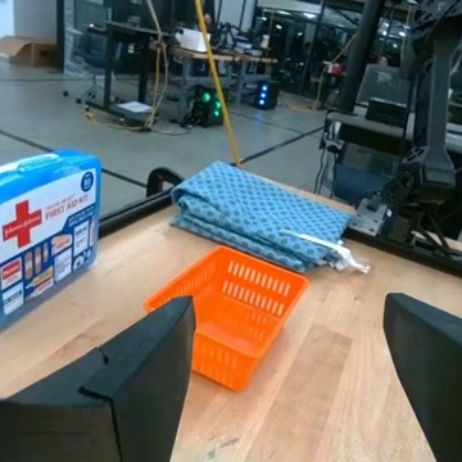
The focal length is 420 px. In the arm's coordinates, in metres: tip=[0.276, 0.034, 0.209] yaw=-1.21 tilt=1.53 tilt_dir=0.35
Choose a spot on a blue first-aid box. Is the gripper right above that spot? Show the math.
Blue first-aid box: at (22, 205)
Going straight down, the gripper lands: below the image
Offset right in the image ~ -0.187 m
Offset up in the image ~ 0.235 m
Image right, in the arm's axes = (cos(yaw), sin(yaw)) = (cos(-1.21), sin(-1.21)) = (0.353, -0.936)
Image up, in the arm's axes = (-sin(yaw), cos(yaw)) = (0.936, 0.353)
Move = offset right * image right + offset up * image up = -0.187 * (0.353, -0.936) + 0.235 * (0.936, 0.353) = (0.154, 0.258) m
Target = tip + move = (0.276, 0.034) + (0.154, 0.258) = (0.430, 0.292) m
Length of the move = sqrt(0.154**2 + 0.258**2) = 0.300 m
Lined up (within 0.02 m)? 0.300 >= 0.02, so no
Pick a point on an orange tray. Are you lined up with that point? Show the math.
Orange tray: at (244, 290)
Going straight down, the gripper lands: below the image
Offset right in the image ~ 0.023 m
Offset up in the image ~ 0.329 m
Image right, in the arm's axes = (cos(yaw), sin(yaw)) = (cos(-1.21), sin(-1.21)) = (0.353, -0.936)
Image up, in the arm's axes = (-sin(yaw), cos(yaw)) = (0.936, 0.353)
Move = offset right * image right + offset up * image up = 0.023 * (0.353, -0.936) + 0.329 * (0.936, 0.353) = (0.316, 0.095) m
Target = tip + move = (0.276, 0.034) + (0.316, 0.095) = (0.592, 0.129) m
Length of the move = sqrt(0.316**2 + 0.095**2) = 0.330 m
Lined up (within 0.02 m)? 0.330 >= 0.02, so no
